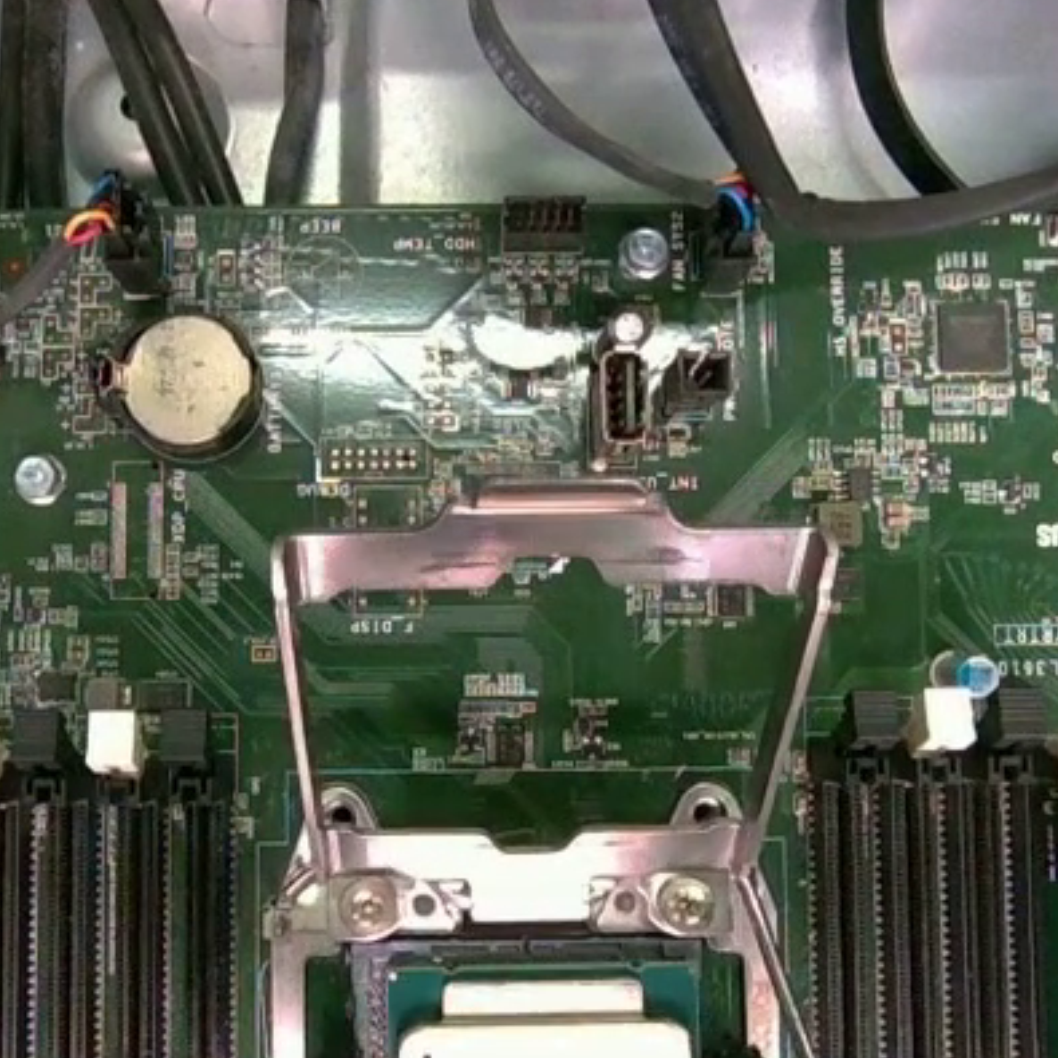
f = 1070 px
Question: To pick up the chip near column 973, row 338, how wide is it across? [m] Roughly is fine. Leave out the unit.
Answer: 0.01

